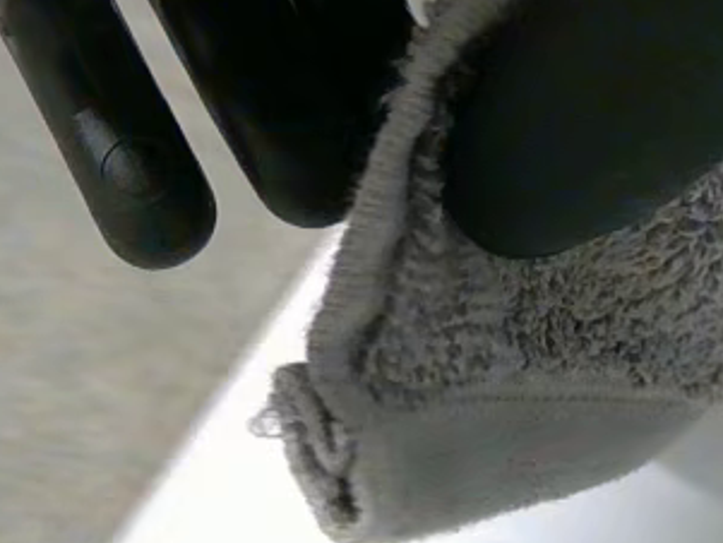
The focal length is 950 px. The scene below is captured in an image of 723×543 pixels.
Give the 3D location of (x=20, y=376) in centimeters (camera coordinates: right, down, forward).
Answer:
(-21.3, 6.5, 60.7)

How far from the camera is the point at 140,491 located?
0.64 m

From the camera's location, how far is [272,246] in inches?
25.78

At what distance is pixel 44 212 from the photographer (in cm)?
60.5

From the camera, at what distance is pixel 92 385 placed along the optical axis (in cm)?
62.1

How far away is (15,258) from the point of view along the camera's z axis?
60.1cm

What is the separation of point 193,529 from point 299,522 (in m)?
0.13

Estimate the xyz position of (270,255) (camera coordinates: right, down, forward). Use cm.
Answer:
(-6.2, -1.1, 65.4)

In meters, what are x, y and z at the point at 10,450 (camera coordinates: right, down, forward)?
(-0.218, 0.112, 0.608)

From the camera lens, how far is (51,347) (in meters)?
0.61

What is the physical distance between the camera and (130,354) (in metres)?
0.63

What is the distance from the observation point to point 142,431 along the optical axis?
0.63 m

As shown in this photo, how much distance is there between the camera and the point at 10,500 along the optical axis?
61.0cm
